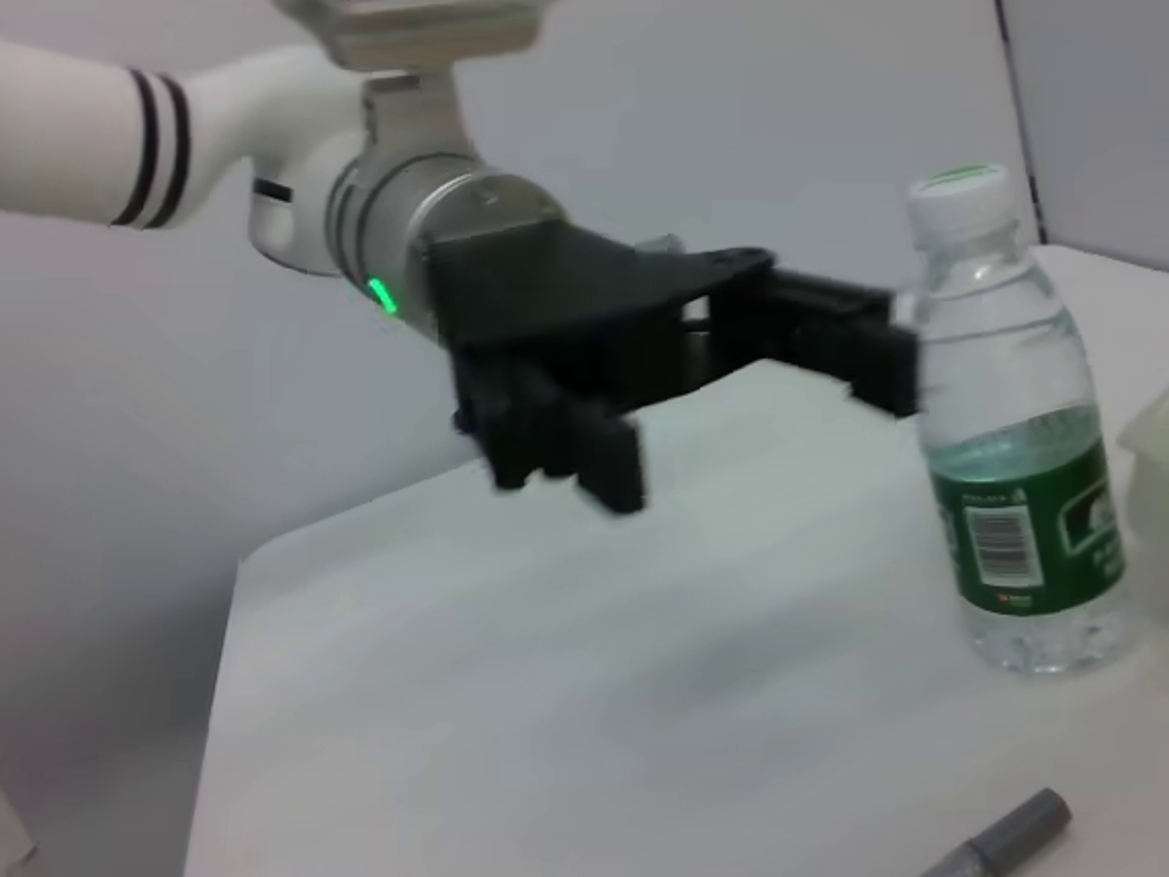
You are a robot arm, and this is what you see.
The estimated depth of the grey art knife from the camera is 35.7 cm.
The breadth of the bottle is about 5.7 cm.
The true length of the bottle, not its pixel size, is 18.0 cm.
